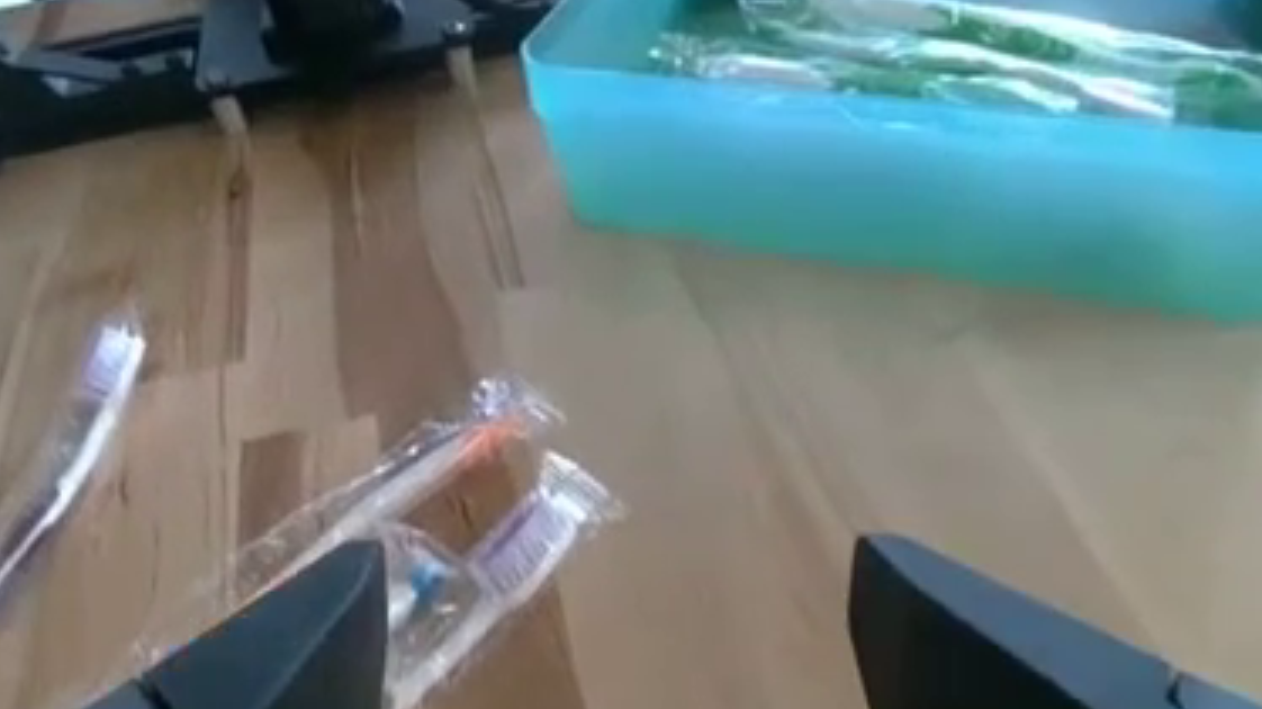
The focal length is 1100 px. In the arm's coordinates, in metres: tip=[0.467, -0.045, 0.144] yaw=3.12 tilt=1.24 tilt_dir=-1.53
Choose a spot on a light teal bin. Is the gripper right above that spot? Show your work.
Light teal bin: at (1108, 207)
Spot straight below the gripper: below the picture
Offset right in the picture ~ 0.138 m
Offset up in the picture ~ 0.203 m
Picture right, in the arm's axes = (cos(yaw), sin(yaw)) = (cos(3.12), sin(3.12)) = (-1.000, 0.022)
Picture up, in the arm's axes = (-sin(yaw), cos(yaw)) = (-0.022, -1.000)
Move = offset right * picture right + offset up * picture up = 0.138 * (-1.000, 0.022) + 0.203 * (-0.022, -1.000) = (-0.142, -0.200) m
Goal = tip + move = (0.467, -0.045) + (-0.142, -0.200) = (0.325, -0.245) m
Length of the move = sqrt((-0.142)**2 + (-0.200)**2) = 0.245 m
Lined up (within 0.02 m)? 0.245 >= 0.02, so no
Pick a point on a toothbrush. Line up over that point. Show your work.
Toothbrush: at (119, 349)
Spot straight below the gripper: below the picture
Offset right in the picture ~ -0.172 m
Offset up in the picture ~ 0.213 m
Picture right, in the arm's axes = (cos(yaw), sin(yaw)) = (cos(3.12), sin(3.12)) = (-1.000, 0.022)
Picture up, in the arm's axes = (-sin(yaw), cos(yaw)) = (-0.022, -1.000)
Move = offset right * picture right + offset up * picture up = -0.172 * (-1.000, 0.022) + 0.213 * (-0.022, -1.000) = (0.167, -0.217) m
Goal = tip + move = (0.467, -0.045) + (0.167, -0.217) = (0.634, -0.262) m
Length of the move = sqrt(0.167**2 + (-0.217)**2) = 0.274 m
Lined up before the move (within 0.02 m)? 0.274 >= 0.02, so no
